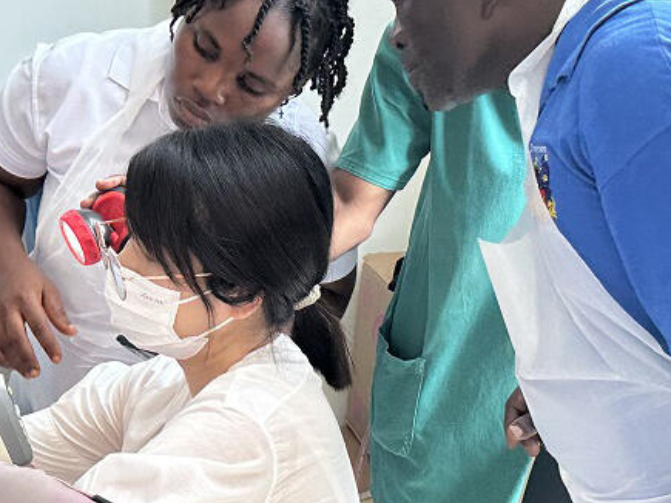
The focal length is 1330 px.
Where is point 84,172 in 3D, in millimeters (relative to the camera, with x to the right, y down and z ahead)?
(-367, -117, 1957)

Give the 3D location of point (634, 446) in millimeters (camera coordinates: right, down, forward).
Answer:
(246, 160, 1090)

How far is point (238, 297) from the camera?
4.61 ft

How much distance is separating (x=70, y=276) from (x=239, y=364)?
0.61 metres

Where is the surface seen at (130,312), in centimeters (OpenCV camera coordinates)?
(-22, 7, 145)

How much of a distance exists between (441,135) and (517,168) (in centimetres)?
10

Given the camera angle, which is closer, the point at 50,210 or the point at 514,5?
the point at 514,5

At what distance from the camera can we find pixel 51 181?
2.06m

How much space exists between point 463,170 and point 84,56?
0.75 metres

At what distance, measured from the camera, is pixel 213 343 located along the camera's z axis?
1434 mm

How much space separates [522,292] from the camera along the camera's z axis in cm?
119

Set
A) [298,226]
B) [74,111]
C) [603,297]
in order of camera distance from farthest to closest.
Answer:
[74,111]
[298,226]
[603,297]

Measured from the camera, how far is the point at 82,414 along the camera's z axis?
1.56 metres

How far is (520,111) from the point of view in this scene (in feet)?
3.93

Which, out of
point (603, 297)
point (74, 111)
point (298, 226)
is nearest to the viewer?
point (603, 297)

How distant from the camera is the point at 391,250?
2788 millimetres

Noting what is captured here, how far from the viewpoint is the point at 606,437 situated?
3.63 feet

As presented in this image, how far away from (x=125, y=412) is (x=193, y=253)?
26 cm

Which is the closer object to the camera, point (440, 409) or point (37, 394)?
point (440, 409)

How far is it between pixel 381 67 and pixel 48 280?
0.61m

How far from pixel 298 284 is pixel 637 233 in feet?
1.80

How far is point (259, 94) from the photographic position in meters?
1.79

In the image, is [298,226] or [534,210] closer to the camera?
[534,210]
